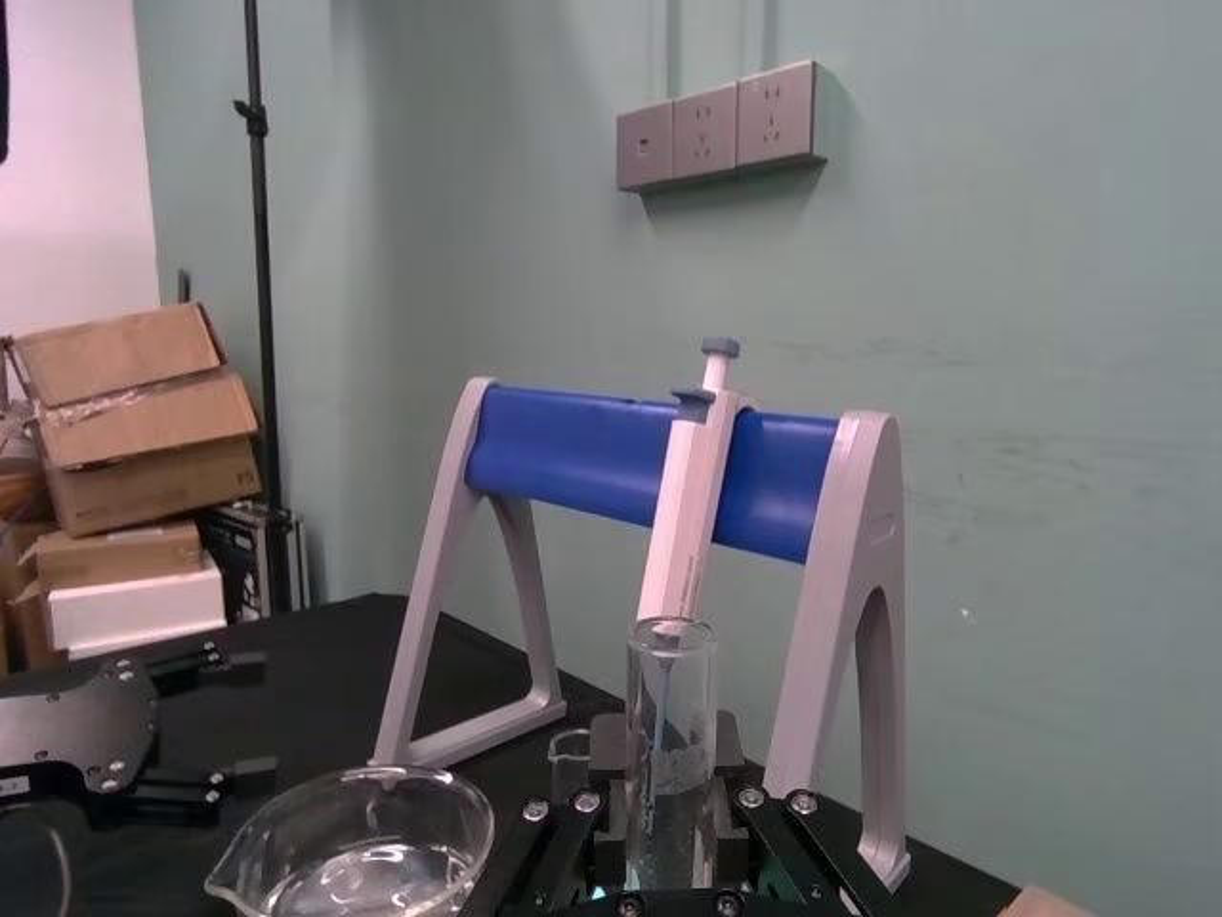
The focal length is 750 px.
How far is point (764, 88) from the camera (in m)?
0.752
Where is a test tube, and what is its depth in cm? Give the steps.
Pixel: (676, 851)
Opposite edges: (629, 753), (715, 753)
Size in the image = 715 - 629 = 86 px
Actual size ~ 1.7 cm
Depth = focal length * actual size / size in the image = 750 * 1.7 / 86 = 14.8 cm
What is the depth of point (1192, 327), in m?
0.564
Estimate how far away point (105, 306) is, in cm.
228.8
